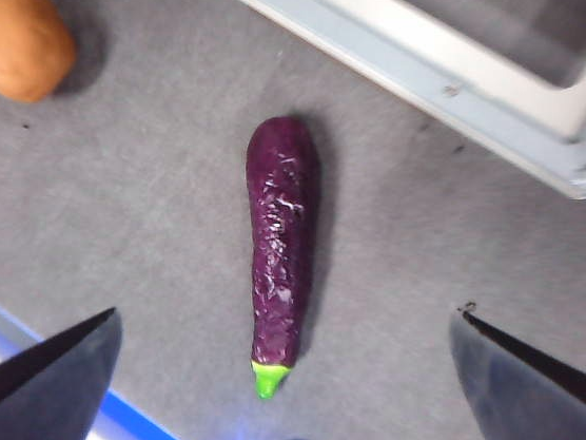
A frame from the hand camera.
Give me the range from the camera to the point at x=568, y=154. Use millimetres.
Somewhere near 237 millimetres.
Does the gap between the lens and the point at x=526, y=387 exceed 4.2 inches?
no
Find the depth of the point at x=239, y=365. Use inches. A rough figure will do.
Estimated at 12 inches.
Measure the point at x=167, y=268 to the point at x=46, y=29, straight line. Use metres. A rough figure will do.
I get 0.16 metres.
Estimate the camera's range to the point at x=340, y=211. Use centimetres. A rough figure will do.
Looks like 30 centimetres.
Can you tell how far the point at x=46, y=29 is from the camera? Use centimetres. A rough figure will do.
Approximately 28 centimetres.
